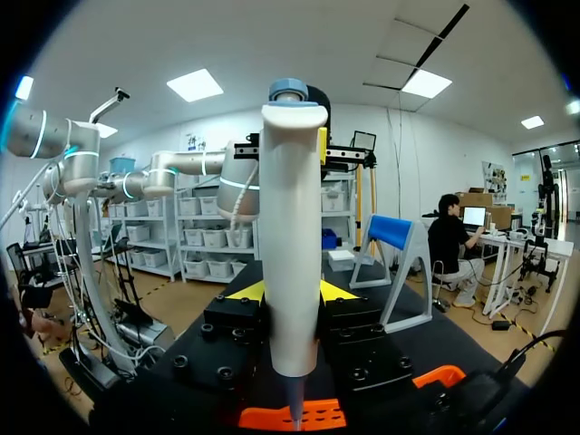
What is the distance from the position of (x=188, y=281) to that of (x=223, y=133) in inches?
91.87

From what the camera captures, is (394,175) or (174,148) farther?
(174,148)

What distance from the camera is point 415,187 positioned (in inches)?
102.51

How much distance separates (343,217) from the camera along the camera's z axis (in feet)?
8.831

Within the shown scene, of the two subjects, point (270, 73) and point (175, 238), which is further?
point (175, 238)

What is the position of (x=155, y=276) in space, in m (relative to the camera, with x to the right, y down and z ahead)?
(-2.234, 1.053, 2.362)

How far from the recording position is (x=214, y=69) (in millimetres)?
1604

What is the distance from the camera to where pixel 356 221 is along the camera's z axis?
2061 mm

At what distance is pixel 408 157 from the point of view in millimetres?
2592

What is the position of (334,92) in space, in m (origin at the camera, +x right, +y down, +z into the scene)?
(0.586, -1.697, 2.314)

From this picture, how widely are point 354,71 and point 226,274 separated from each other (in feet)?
9.931

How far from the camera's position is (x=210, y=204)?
228.2 cm

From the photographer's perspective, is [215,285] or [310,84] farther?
[215,285]

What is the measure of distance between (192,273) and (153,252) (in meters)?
1.025

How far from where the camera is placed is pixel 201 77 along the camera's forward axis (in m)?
1.661

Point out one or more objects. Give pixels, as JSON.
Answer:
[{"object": "pipette", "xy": [292, 227]}]

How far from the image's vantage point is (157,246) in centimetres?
235.2

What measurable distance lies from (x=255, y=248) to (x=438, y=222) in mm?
1998
